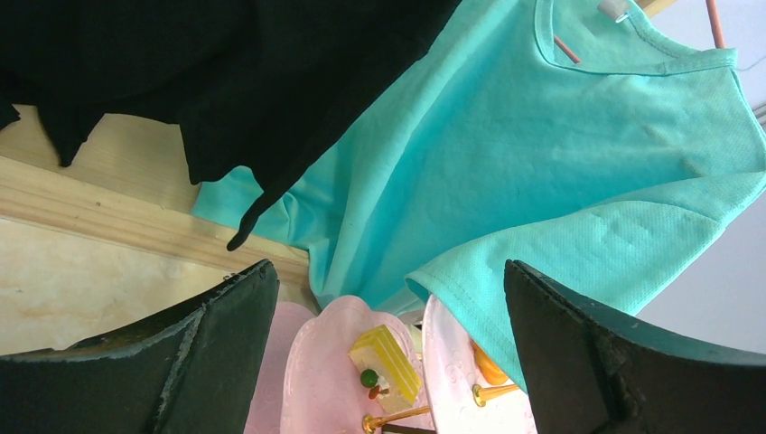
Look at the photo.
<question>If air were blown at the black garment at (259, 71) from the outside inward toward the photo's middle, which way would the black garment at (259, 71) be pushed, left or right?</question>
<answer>right</answer>
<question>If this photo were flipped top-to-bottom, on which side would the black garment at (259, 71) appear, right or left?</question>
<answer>left</answer>
